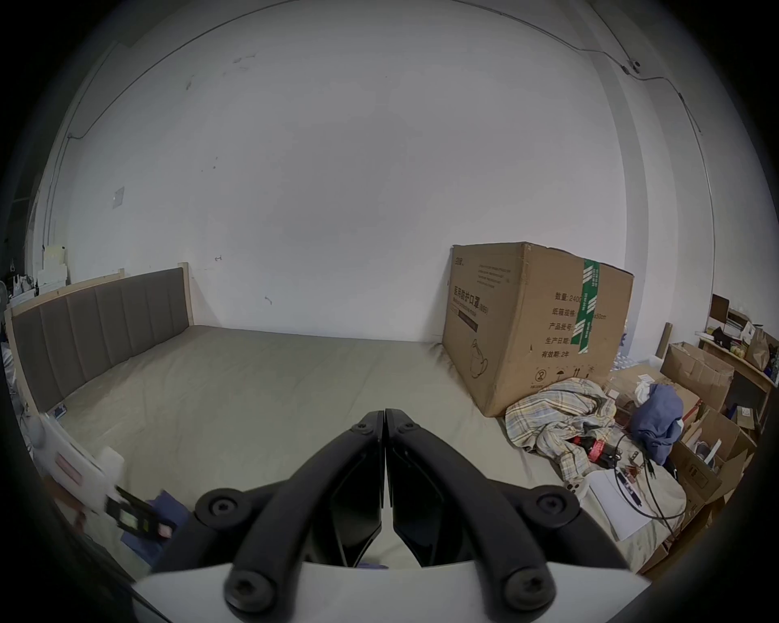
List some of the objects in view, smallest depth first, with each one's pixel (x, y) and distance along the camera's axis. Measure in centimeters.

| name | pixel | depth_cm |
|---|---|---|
| plaid shirt | [543, 421] | 47.2 |
| large cardboard box | [522, 319] | 51.9 |

